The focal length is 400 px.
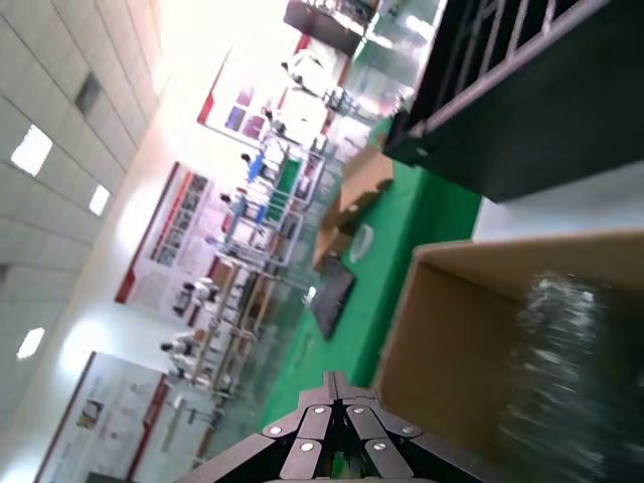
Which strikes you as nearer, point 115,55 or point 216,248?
point 115,55

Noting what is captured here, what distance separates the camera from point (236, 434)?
5511 mm

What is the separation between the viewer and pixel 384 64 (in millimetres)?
5577

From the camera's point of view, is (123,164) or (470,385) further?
(123,164)

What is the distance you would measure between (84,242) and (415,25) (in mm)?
6339

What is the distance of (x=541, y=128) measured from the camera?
1.050ft

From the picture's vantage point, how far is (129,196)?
294.07 inches

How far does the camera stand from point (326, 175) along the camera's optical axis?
6.716 metres

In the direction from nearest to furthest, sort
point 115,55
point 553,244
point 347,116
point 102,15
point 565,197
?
point 553,244
point 565,197
point 102,15
point 115,55
point 347,116

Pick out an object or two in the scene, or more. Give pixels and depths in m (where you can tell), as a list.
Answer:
- box (453, 332): 0.279 m
- blurred packaging (574, 352)

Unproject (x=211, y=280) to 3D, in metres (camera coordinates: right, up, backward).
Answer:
(-1.910, -0.719, -7.016)

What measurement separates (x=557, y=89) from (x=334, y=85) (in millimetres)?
8025

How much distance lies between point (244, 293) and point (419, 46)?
4547 mm

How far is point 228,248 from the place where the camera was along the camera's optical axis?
23.211 feet

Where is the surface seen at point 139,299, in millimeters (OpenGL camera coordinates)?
(-3318, -1098, -7245)

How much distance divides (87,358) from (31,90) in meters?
4.848

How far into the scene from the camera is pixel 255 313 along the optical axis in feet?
22.420

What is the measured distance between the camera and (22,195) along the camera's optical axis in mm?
4783
